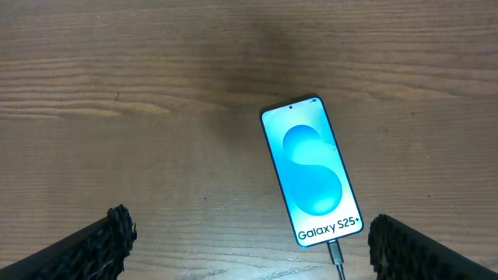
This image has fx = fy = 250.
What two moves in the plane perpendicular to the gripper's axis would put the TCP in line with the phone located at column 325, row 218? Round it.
Right 8 cm and down 12 cm
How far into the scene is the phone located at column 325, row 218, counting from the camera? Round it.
Roughly 27 cm
